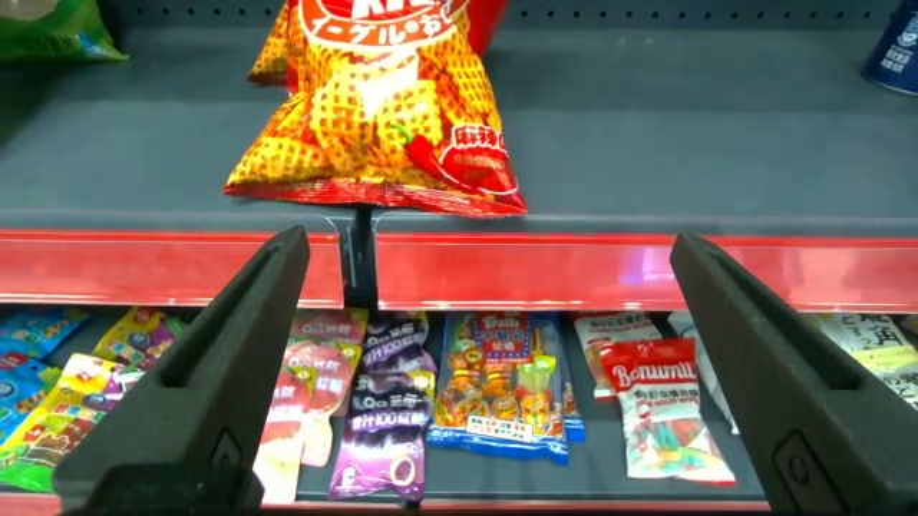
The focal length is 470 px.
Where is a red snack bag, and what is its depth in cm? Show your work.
Location: (649, 366)
Edges: (650, 342), (681, 477)
Size in pixels = √((681 - 650)² + (477 - 342)²) = 139 px
Real size ≈ 17.3 cm
Distance from the camera = focal length × real size / size in pixels = 470 × 17.3 / 139 = 58.5 cm
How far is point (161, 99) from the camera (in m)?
0.329
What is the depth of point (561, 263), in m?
0.229
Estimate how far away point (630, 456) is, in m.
0.574
